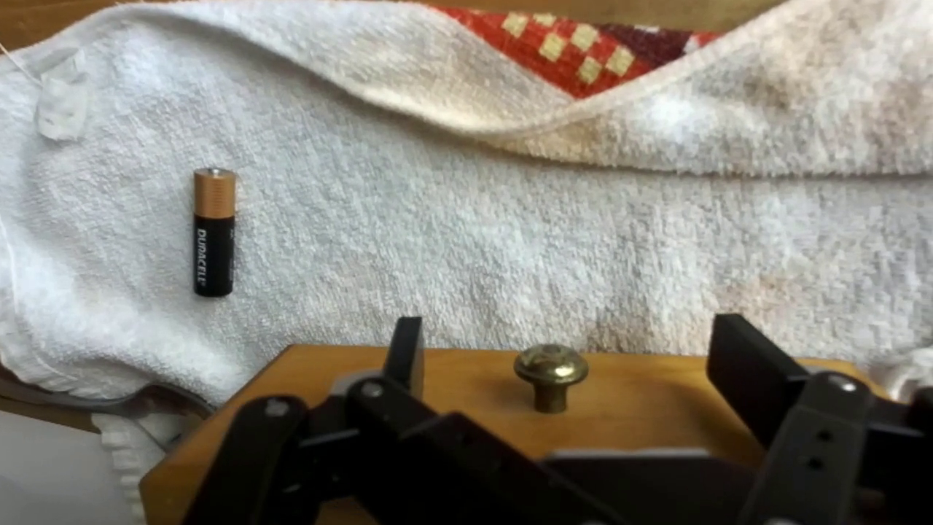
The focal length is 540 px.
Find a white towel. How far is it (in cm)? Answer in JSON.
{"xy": [467, 240], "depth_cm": 19.0}
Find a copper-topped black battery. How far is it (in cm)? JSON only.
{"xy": [213, 247], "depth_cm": 20.0}
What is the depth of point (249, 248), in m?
0.209
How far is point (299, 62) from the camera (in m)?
0.175
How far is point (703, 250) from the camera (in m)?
0.177
